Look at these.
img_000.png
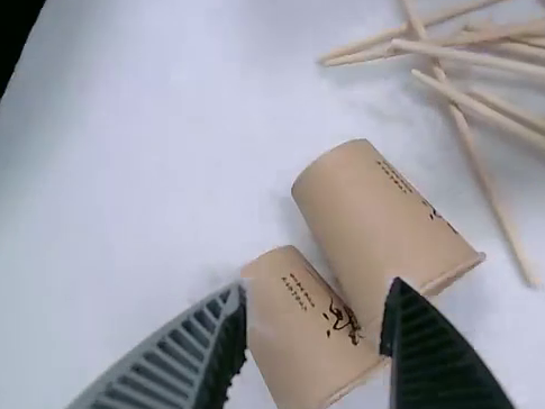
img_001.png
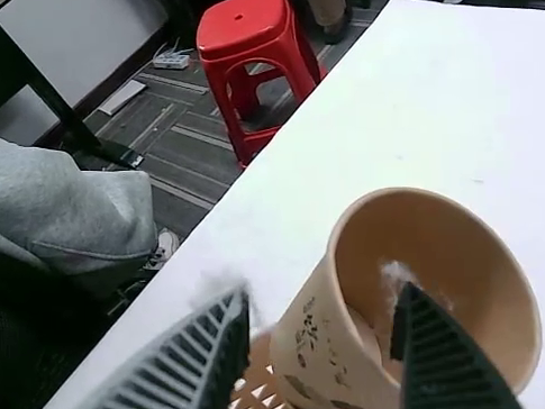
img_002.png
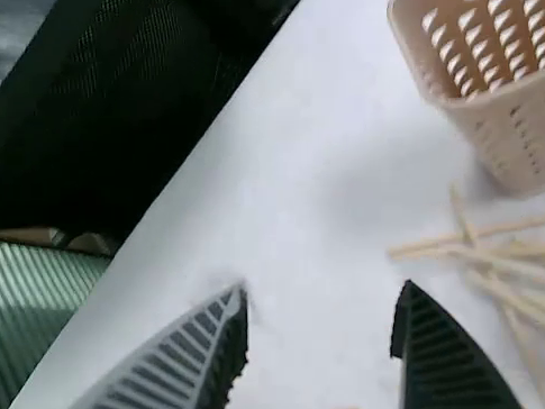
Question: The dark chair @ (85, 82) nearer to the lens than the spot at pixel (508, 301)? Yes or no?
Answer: no

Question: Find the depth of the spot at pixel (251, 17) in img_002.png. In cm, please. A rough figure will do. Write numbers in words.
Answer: sixty-one centimetres

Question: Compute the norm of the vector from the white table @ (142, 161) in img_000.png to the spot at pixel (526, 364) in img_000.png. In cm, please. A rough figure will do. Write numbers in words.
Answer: twenty-eight centimetres

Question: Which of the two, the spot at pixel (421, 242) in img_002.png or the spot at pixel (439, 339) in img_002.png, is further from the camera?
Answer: the spot at pixel (421, 242) in img_002.png

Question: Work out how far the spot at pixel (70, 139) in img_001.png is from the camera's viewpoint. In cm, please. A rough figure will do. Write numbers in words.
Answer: one hundred ninety-six centimetres

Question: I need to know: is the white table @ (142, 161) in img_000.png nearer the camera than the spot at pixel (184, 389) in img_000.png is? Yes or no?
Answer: no

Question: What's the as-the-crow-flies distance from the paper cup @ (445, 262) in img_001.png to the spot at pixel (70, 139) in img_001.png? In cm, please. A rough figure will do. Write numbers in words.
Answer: one hundred ninety-eight centimetres

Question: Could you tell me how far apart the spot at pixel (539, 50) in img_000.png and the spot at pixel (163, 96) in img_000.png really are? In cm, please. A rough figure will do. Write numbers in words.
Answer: twenty-four centimetres

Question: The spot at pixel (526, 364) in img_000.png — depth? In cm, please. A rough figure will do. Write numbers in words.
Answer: twenty-seven centimetres

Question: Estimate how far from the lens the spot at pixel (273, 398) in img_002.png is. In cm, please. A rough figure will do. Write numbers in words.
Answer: forty centimetres

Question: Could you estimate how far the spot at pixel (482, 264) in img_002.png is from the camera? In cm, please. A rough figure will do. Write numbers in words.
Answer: thirty-four centimetres

